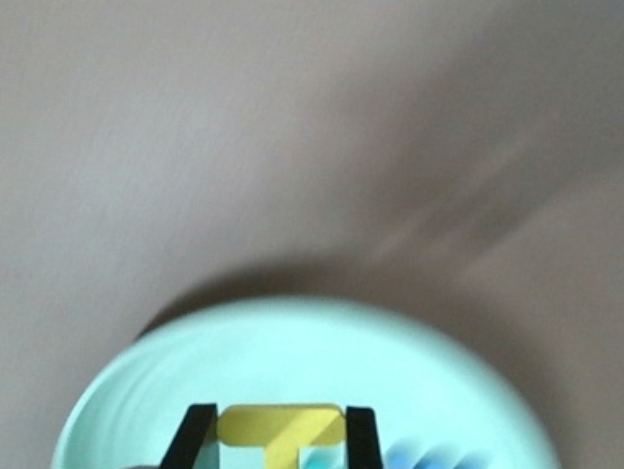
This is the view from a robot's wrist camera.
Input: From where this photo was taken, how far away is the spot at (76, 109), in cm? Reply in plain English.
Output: I'd estimate 22.8 centimetres.
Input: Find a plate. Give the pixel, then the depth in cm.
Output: (118, 394), 25.4 centimetres
